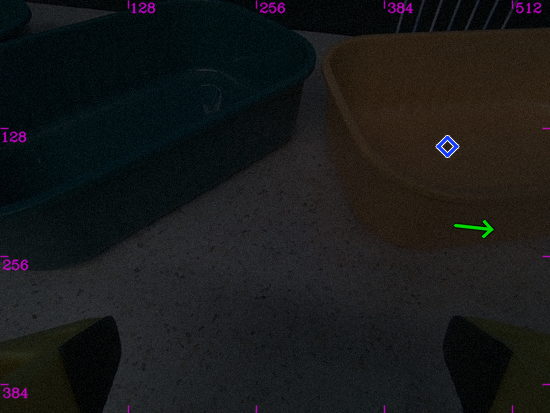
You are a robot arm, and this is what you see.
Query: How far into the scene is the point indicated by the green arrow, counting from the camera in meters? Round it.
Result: 0.18
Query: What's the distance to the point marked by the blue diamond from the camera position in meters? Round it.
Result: 0.26
